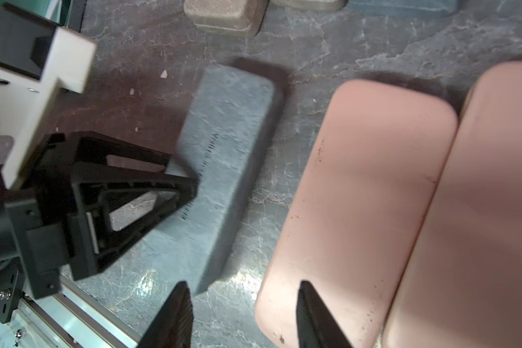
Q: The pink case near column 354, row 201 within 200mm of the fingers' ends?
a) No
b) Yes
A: b
